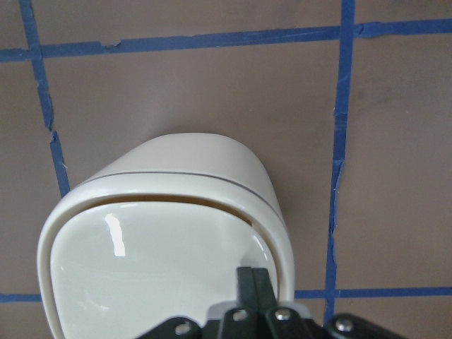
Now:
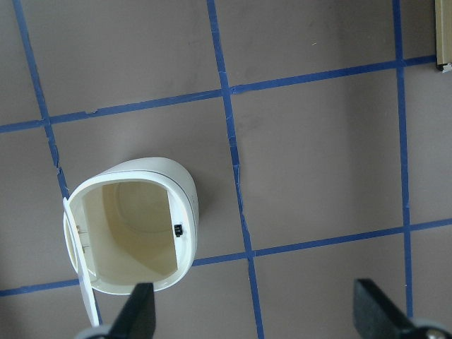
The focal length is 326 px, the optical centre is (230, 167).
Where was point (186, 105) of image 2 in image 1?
[273, 49]
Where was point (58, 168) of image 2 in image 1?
[52, 132]
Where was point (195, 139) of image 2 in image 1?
[279, 110]
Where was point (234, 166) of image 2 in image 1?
[335, 161]
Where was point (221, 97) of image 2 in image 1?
[337, 41]
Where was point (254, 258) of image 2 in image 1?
[336, 299]
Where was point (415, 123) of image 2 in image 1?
out of view
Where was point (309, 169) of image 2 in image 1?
out of view
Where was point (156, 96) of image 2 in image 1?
[224, 27]
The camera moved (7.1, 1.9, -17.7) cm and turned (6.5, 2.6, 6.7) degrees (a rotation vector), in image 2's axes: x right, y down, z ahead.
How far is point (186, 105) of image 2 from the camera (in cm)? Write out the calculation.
Same point in image 1: (273, 49)
Lens distortion: small
With the camera's turn undone = (273, 49) rotated by (-6.5, -2.6, -6.7) degrees = (245, 87)
Disparity in x = 245 - 186 = 59 px
Pixels from centre = 245 - 230 = 15 px
Depth = (focal length * move right - pixels from centre * move ahead) / disparity = (326 * 7.1 - 15 * (-17.7)) / 59 = (2314.6 - (-265.5)) / 59 = 2580.1 / 59 = 43.7 cm
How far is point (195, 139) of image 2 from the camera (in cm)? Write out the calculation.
Same point in image 1: (279, 110)
Lens distortion: small
With the camera's turn undone = (279, 110) rotated by (-6.5, -2.6, -6.7) degrees = (259, 143)
Disparity in x = 259 - 195 = 64 px
Pixels from centre = 259 - 230 = 29 px
Depth = (focal length * move right - pixels from centre * move ahead) / disparity = (326 * 7.1 - 29 * (-17.7)) / 64 = (2314.6 - (-513.3)) / 64 = 2827.9 / 64 = 44.2 cm
